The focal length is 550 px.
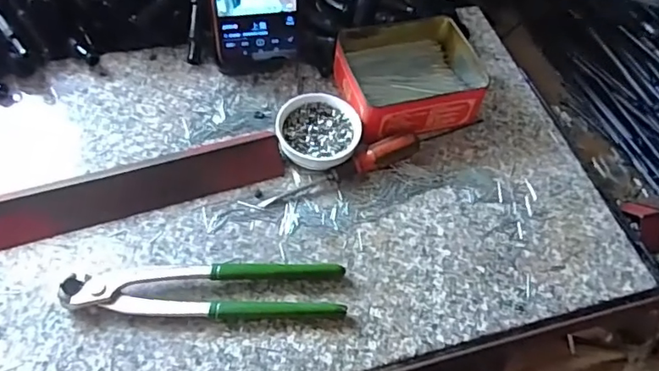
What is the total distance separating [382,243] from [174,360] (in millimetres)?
180

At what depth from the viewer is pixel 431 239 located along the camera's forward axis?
0.450 m

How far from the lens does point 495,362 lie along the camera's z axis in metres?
0.895

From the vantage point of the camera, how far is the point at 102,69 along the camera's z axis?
0.522 metres

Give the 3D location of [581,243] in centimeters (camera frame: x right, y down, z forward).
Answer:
(21.3, 4.9, 46.1)

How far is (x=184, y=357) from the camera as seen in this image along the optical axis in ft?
1.248

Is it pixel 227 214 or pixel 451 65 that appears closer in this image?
pixel 227 214

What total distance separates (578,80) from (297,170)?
0.337 meters

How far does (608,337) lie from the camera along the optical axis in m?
0.798

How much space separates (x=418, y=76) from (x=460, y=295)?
0.232 metres

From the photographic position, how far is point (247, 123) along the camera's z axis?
50.1 centimetres

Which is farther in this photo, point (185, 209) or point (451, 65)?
point (451, 65)

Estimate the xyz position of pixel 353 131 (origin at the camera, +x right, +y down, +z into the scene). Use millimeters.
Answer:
(21, -47, 478)

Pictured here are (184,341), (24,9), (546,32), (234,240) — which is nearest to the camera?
(184,341)

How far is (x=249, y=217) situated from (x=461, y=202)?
0.181 metres

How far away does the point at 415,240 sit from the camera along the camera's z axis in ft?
1.473

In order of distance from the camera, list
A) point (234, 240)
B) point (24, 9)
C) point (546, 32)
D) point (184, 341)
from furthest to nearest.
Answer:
point (546, 32) > point (24, 9) > point (234, 240) > point (184, 341)

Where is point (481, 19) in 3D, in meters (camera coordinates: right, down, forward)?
(0.171, -0.187, 0.615)

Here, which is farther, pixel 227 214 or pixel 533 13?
pixel 533 13

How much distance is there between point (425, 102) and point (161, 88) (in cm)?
24.7

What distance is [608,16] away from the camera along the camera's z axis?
0.598m

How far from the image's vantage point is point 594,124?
56.8cm

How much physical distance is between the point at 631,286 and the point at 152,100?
0.444m
